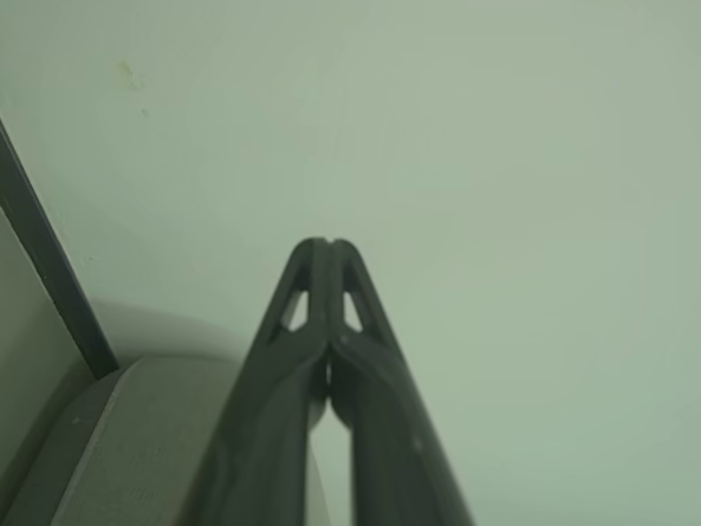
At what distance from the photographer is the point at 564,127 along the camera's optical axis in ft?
1.846

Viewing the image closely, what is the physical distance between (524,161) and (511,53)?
115 millimetres

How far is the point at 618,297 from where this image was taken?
68.1 cm

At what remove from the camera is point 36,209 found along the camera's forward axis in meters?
0.671

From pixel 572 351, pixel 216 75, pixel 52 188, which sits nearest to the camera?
pixel 216 75

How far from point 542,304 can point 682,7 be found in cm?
34.8

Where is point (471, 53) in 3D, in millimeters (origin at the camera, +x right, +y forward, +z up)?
(114, 525, 194)

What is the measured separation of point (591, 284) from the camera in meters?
0.674

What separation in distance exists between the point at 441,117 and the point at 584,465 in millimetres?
612

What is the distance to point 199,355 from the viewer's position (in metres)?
0.818

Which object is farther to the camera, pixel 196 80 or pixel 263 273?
pixel 263 273

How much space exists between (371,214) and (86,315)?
43.4 cm

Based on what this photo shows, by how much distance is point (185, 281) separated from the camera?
730 mm

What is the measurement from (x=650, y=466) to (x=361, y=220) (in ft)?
1.953

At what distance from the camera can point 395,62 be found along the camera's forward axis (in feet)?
1.757

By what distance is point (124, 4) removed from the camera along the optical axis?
0.513 metres

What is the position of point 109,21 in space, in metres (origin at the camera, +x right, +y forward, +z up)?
(-0.228, 0.524, 0.231)

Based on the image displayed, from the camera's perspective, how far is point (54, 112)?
58.8cm

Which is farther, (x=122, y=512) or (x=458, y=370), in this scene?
(x=458, y=370)

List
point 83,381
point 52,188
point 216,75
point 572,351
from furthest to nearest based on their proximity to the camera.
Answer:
1. point 83,381
2. point 572,351
3. point 52,188
4. point 216,75

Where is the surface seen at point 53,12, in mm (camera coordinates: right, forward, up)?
(-282, 521, 241)

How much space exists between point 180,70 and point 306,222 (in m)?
0.215

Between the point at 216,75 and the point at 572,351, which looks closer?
the point at 216,75
